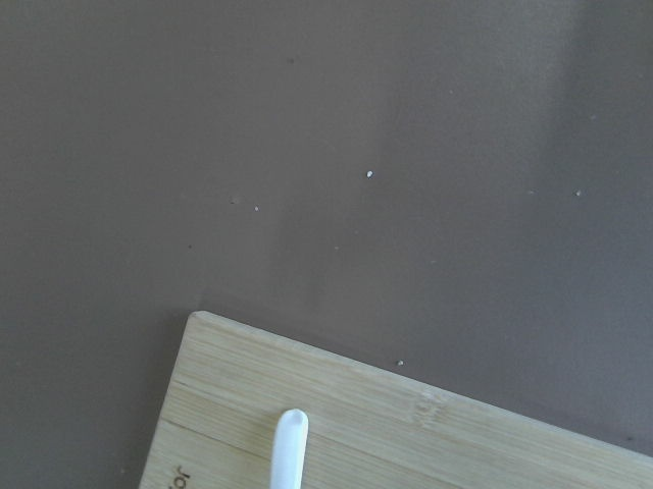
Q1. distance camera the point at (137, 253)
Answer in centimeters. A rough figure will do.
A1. 31 centimeters

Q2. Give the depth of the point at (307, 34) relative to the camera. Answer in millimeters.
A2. 294 millimeters

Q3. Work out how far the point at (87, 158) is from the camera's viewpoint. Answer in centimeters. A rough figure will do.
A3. 32 centimeters

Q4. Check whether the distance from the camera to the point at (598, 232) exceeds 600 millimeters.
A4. No

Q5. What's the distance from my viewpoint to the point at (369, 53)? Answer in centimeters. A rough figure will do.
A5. 28 centimeters

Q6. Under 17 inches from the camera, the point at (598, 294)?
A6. Yes

